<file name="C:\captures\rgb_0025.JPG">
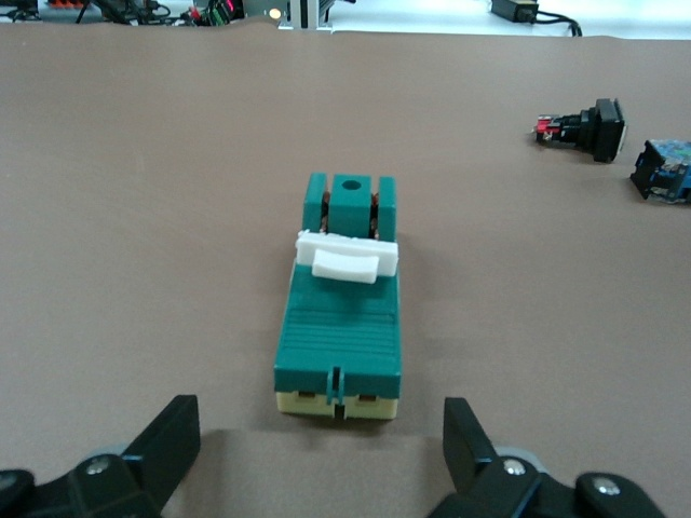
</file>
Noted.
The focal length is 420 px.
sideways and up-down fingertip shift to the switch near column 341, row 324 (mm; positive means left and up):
[-8, 41]
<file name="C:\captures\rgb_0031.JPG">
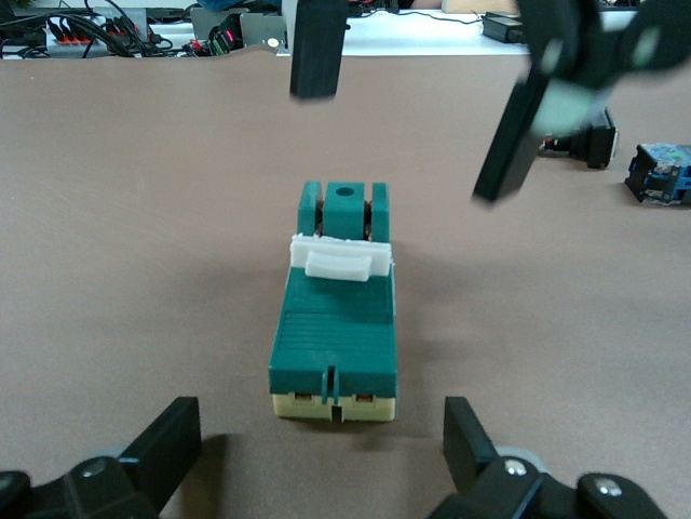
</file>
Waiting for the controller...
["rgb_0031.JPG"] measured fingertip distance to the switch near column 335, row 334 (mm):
41
